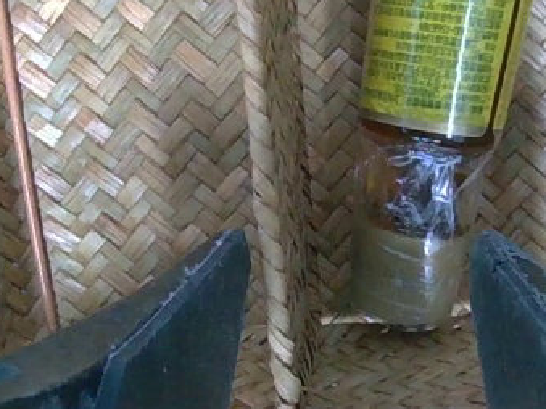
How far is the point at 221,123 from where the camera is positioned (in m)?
0.204

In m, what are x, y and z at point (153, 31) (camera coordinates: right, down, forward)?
(-0.034, -0.050, 0.203)

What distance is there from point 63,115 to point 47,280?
5.0cm

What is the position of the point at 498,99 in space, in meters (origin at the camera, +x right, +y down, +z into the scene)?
(0.053, -0.025, 0.158)

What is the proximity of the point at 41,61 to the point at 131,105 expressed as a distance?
0.029 meters

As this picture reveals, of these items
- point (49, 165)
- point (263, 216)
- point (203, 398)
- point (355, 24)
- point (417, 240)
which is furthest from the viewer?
point (49, 165)

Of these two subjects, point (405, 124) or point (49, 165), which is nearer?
point (405, 124)

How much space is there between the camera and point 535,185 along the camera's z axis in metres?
0.191

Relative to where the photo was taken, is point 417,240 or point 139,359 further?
point 417,240

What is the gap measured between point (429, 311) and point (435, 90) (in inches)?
2.28

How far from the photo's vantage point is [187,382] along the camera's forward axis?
0.344 feet

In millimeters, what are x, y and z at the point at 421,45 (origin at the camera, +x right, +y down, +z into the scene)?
(34, -36, 153)

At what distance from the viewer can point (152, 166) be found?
21.1 centimetres

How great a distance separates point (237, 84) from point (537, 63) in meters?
0.085

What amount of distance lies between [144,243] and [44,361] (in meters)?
0.131

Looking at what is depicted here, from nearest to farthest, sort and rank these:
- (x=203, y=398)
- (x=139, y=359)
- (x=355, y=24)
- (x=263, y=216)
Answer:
1. (x=139, y=359)
2. (x=203, y=398)
3. (x=263, y=216)
4. (x=355, y=24)

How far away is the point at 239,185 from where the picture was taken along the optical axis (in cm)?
20.6

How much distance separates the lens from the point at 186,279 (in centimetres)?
11.6

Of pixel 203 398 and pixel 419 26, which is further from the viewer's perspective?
pixel 419 26

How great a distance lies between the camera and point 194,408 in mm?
110

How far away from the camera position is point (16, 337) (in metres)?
0.206

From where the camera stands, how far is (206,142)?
0.206 m

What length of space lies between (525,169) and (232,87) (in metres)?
0.087
